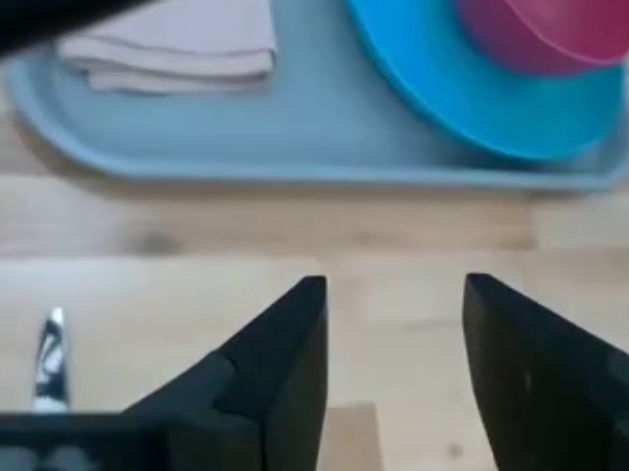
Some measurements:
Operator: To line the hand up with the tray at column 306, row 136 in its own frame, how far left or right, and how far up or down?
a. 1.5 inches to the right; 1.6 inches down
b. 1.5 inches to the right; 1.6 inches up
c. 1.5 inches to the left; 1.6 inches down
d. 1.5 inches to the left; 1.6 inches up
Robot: c.
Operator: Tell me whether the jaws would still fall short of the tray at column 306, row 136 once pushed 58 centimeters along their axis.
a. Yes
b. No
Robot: b.
